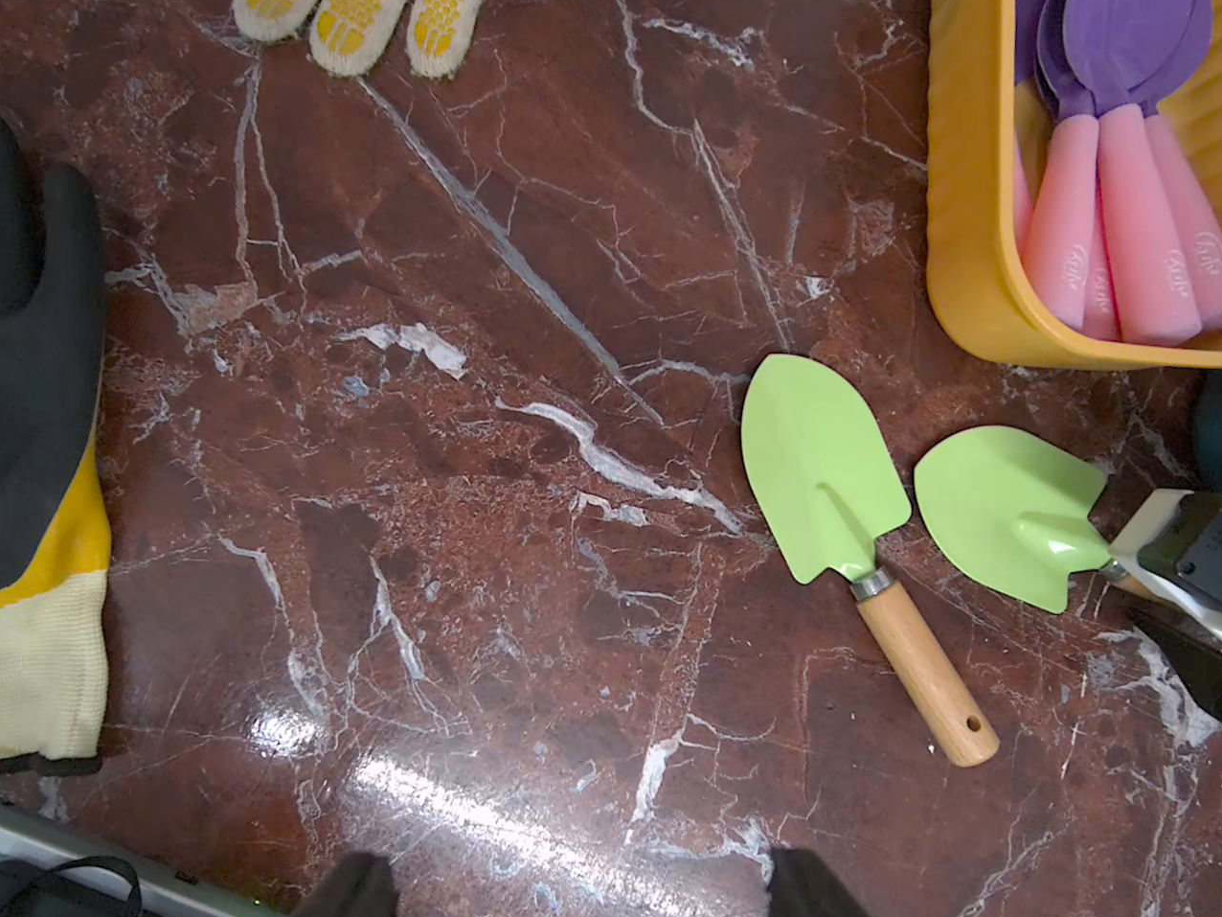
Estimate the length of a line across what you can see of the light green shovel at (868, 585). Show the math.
Physical span ≈ 17.0 cm
Opposite edges: (773, 356), (923, 716)
Span in pixels = sqrt((923 - 773)^2 + (716 - 356)^2) = 390 px
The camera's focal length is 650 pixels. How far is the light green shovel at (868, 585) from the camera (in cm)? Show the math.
Depth = focal length * physical span / span in pixels = 650 * 17.0 / 390 = 28.3 cm
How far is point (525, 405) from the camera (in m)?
0.292
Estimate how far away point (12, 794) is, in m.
0.264
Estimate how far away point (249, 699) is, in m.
0.276
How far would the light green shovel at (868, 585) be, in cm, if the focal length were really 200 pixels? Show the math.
Depth = focal length * physical span / span in pixels = 200 * 17.0 / 390 = 8.7 cm
